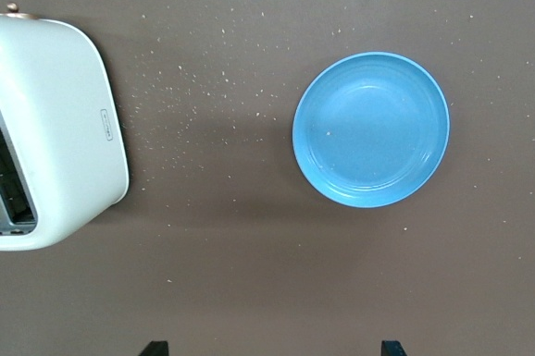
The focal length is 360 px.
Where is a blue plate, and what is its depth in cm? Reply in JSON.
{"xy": [370, 128], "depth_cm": 46.8}
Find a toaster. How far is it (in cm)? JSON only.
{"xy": [55, 136], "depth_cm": 34.6}
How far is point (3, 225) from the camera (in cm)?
36.2
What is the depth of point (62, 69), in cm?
36.0
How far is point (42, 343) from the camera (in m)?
0.638
